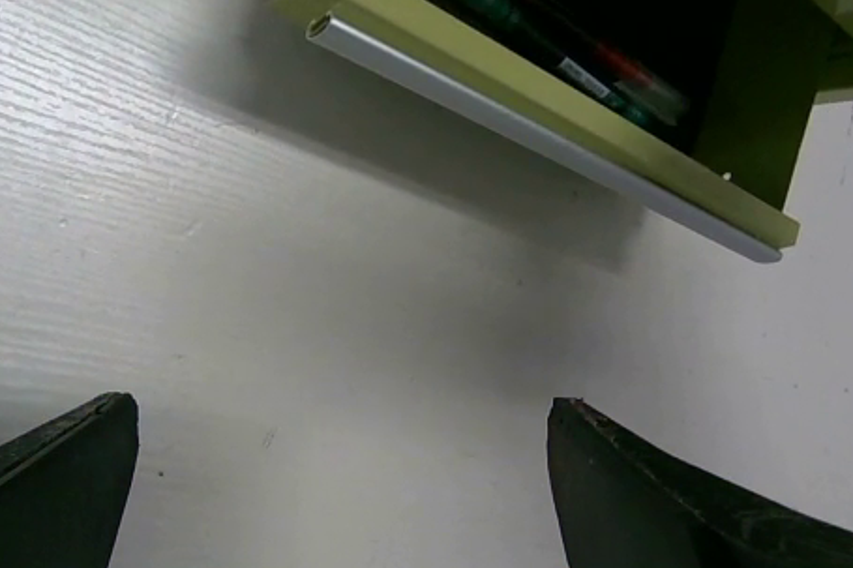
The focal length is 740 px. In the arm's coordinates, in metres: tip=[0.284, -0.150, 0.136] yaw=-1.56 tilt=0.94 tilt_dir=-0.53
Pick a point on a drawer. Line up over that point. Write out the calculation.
Drawer: at (750, 42)
Going straight down, the gripper lands at: (140, 341)
Gap right in the picture ≈ 0.277 m
Gap up in the picture ≈ 0.128 m
Picture right, in the arm's axes = (cos(yaw), sin(yaw)) = (cos(-1.56), sin(-1.56)) = (0.011, -1.000)
Picture up, in the arm's axes = (-sin(yaw), cos(yaw)) = (1.000, 0.011)
Move = gap right × picture right + gap up × picture up = 0.277 × (0.011, -1.000) + 0.128 × (1.000, 0.011) = (0.131, -0.276) m
Goal = tip + move = (0.284, -0.150) + (0.131, -0.276) = (0.415, -0.426) m
Length of the move = √(0.131² + (-0.276)²) = 0.306 m
Lined up before the move (within 0.02 m)? 0.306 ≥ 0.02, so no
